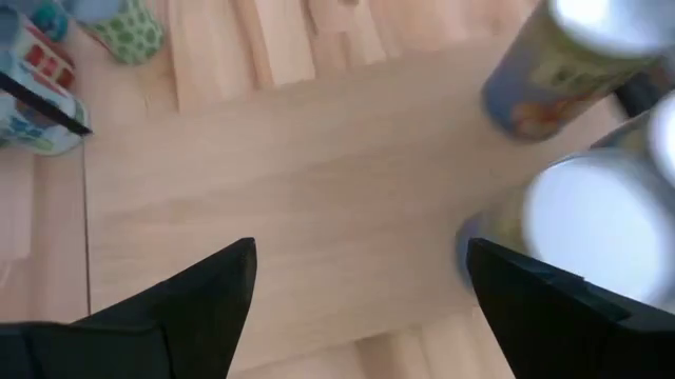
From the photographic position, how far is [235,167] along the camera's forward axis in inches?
10.05

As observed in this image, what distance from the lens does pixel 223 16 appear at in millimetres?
356

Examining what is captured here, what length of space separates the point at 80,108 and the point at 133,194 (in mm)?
132

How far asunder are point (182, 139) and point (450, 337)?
253 mm

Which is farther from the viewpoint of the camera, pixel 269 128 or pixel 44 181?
pixel 44 181

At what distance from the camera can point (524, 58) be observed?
20.2 centimetres

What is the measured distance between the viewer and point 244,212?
0.245m

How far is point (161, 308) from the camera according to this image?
0.062 m

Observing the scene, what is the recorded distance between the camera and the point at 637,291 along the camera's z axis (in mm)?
130

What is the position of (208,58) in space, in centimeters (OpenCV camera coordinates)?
(-12.5, -13.3, 34.1)

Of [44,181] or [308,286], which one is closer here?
[308,286]

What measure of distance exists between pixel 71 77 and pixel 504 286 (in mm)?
419

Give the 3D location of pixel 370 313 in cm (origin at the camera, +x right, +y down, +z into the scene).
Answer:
(2.4, 7.9, 22.2)

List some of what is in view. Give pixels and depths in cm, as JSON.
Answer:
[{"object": "can", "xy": [601, 227], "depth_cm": 14.0}]

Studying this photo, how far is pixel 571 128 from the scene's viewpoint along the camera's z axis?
0.836ft

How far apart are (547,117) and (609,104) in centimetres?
8.3

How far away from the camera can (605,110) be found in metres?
0.259

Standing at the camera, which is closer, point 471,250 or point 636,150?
point 471,250
